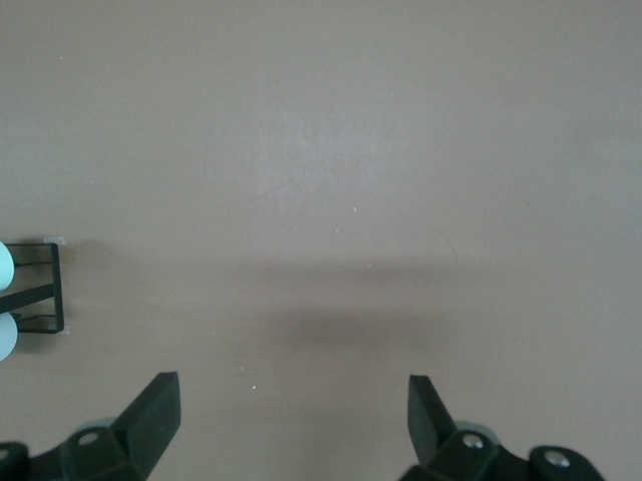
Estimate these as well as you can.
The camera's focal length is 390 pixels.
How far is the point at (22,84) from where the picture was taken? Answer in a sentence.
The camera is 53.1 cm from the point at (22,84).
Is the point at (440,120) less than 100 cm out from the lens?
yes
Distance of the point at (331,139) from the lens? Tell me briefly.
Close to 52.6 cm.
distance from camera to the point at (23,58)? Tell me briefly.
Close to 52.7 cm.
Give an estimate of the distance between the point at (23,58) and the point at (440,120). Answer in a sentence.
It comes to 57.4 cm.
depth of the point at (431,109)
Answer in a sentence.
That's 51.7 cm.
